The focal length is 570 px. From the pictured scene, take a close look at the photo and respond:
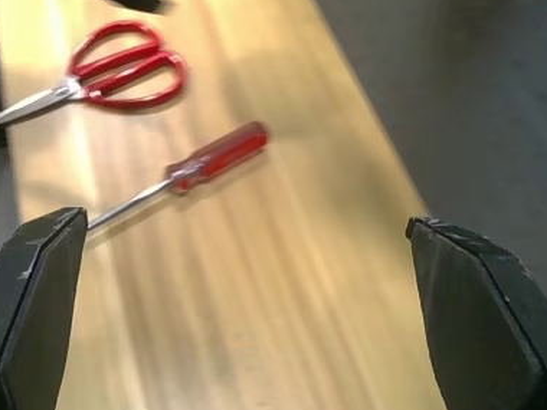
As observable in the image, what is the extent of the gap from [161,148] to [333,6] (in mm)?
213

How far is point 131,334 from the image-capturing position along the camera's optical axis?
0.344 metres

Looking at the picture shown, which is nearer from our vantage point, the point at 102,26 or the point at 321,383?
the point at 321,383

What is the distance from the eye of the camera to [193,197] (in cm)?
40.4

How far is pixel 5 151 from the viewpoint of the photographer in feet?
3.472

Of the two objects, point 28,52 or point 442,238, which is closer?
point 442,238

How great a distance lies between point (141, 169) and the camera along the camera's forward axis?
406 millimetres

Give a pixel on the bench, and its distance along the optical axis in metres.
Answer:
(241, 301), 0.373 metres

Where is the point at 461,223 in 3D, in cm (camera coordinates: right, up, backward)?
(12.7, -1.3, -41.0)

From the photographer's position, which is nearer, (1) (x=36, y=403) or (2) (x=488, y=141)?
(1) (x=36, y=403)

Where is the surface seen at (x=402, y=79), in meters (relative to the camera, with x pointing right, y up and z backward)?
(0.095, 0.094, -0.443)

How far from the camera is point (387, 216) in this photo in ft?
1.423

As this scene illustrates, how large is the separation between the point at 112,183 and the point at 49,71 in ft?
0.382

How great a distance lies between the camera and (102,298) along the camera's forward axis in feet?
1.151

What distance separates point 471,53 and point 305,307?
0.191 metres

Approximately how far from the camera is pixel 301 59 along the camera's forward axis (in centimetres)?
50.2

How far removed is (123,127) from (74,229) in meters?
0.322

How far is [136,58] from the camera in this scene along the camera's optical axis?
45.9 centimetres
